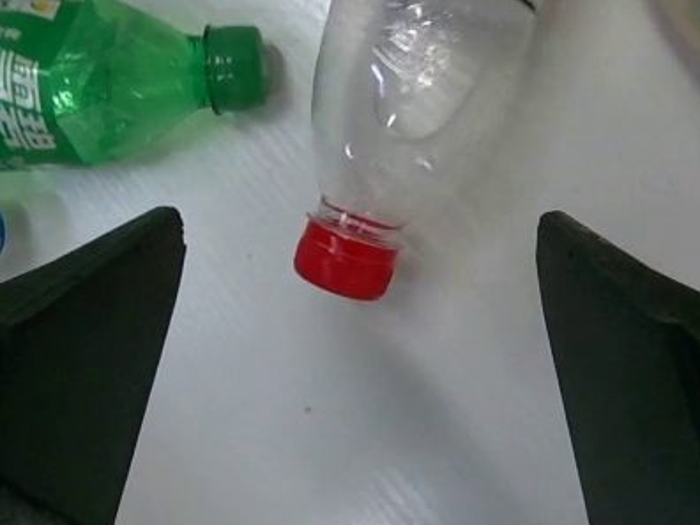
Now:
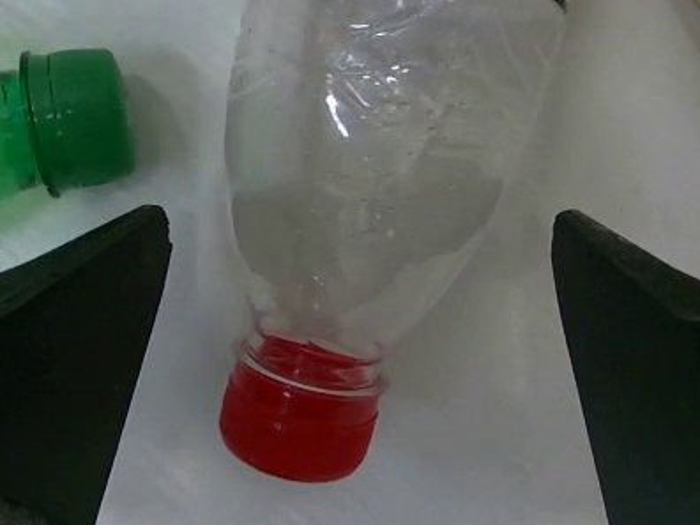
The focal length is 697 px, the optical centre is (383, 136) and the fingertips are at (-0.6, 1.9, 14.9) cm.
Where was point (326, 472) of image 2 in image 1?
[360, 293]
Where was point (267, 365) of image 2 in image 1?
[326, 220]
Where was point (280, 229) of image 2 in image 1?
[340, 135]
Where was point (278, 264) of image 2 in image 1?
[336, 156]
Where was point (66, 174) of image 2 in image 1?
[224, 101]
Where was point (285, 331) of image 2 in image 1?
[337, 200]
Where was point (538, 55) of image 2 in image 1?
[512, 36]
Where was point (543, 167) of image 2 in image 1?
[552, 133]
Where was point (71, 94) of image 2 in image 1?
[231, 53]
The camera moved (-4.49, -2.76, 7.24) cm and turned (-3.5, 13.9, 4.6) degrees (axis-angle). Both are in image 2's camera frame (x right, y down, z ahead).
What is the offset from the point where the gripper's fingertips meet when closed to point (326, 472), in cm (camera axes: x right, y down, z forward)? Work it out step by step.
In image 1: (360, 293)
Lens distortion: small
Without the rotation = (360, 293) rotated by (3.5, -13.9, -4.6) degrees = (199, 262)
Disparity in y = 262 − 472 = -210 px
Pixels from centre = 262 − 136 = 126 px
Depth = (focal length × move down − pixels from centre × move ahead) ÷ disparity = (697 × (-2.76) − 126 × 7.24) ÷ (-210) = (-1923.72 − 912.24) ÷ (-210) = -2835.96 ÷ (-210) = 13.5 cm
Right of the camera = (x − centre x) × depth ÷ focal length = (326 − 383) × 13.5 ÷ 697 = -1.1 cm
Down from the camera = (y − centre y) × depth ÷ focal length = (472 − 136) × 13.5 ÷ 697 = 6.5 cm
From the fingertips = (right, down, depth) − fingertips = (-1.1, 6.5, 13.5) − (-0.6, 1.9, 14.9) = (-0.5, 4.6, -1.4) cm
If I closed now, would that point be between the fingertips? no
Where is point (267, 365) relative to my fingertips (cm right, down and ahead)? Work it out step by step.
In image 1: (326, 220)
Lens distortion: small
Without the rotation = (326, 220) rotated by (3.5, -13.9, -4.6) degrees = (155, 192)
Disparity in y = 192 − 365 = -173 px
Pixels from centre = 192 − 136 = 56 px
Depth = (focal length × move down − pixels from centre × move ahead) ÷ disparity = (697 × (-2.76) − 56 × 7.24) ÷ (-173) = (-1923.72 − 405.44) ÷ (-173) = -2329.16 ÷ (-173) = 13.5 cm
Right of the camera = (x − centre x) × depth ÷ focal length = (267 − 383) × 13.5 ÷ 697 = -2.2 cm
Down from the camera = (y − centre y) × depth ÷ focal length = (365 − 136) × 13.5 ÷ 697 = 4.4 cm
From the fingertips = (right, down, depth) − fingertips = (-2.2, 4.4, 13.5) − (-0.6, 1.9, 14.9) = (-1.6, 2.5, -1.4) cm
If I closed now, would that point be between the fingertips? maybe
